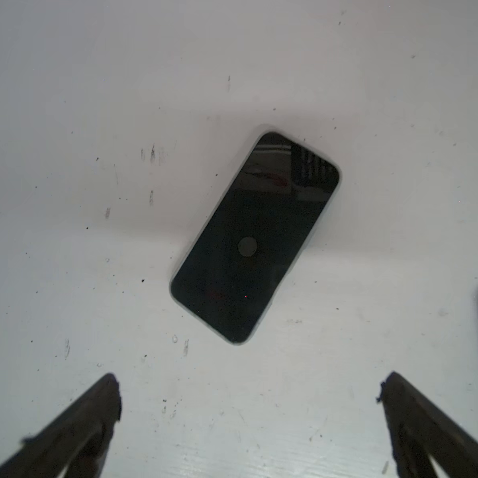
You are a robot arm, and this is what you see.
Depth-wise, along the approach, the cased phone near (x=254, y=238) lies in front of the fingers by 12 centimeters.
